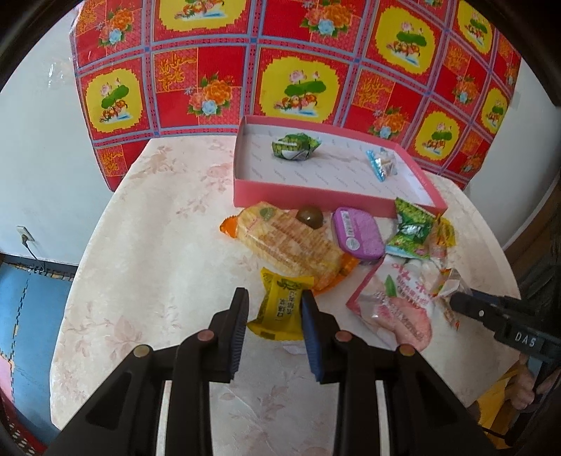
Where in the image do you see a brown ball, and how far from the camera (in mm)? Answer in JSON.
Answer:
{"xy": [309, 218], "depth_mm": 189}

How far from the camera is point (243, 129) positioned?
282mm

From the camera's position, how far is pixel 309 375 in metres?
0.120

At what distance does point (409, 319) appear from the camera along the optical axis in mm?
119

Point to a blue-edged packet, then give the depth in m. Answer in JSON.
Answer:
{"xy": [380, 163], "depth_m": 0.271}

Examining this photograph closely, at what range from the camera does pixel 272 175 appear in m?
0.242

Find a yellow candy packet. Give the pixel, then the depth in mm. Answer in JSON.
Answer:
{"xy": [282, 307], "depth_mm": 110}

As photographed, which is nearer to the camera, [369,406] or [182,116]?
[369,406]

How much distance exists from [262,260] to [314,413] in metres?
0.123

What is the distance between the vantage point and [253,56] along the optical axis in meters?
0.209

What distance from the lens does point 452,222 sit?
0.252m

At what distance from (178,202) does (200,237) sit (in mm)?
51

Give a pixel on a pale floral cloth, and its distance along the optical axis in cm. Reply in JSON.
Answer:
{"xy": [158, 246], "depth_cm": 16.5}

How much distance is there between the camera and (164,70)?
7.91 inches

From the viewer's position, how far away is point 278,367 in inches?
4.81

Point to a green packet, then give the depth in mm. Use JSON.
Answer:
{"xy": [295, 147], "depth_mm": 240}

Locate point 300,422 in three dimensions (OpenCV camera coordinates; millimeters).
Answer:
(18, 117, 99)

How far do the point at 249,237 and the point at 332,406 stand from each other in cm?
13.9

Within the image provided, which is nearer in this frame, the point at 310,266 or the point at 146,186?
the point at 310,266

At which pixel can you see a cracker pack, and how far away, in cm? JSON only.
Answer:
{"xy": [288, 242], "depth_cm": 15.8}

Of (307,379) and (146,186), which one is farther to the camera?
(146,186)

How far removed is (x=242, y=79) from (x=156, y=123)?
0.149 m

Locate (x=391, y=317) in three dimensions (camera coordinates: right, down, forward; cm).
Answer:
(8.1, 5.3, 12.2)
